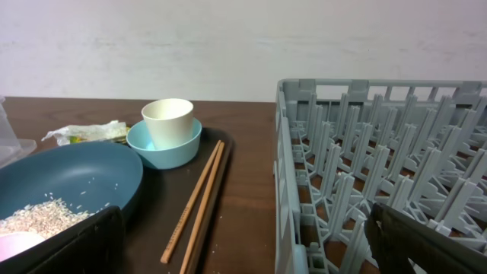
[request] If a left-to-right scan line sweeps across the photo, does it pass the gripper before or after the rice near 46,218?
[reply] After.
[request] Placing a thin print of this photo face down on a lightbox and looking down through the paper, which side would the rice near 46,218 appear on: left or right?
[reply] Right.
